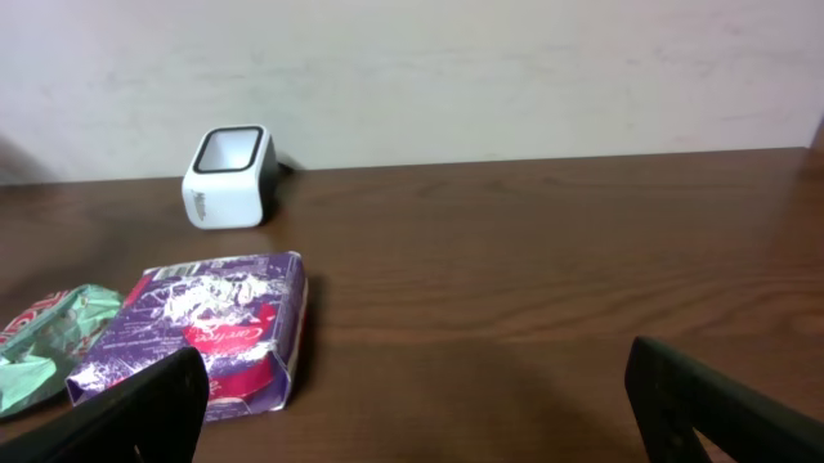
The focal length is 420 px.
Query: Fingertips: closer than 67 centimeters to the pale green packet?
Result: yes
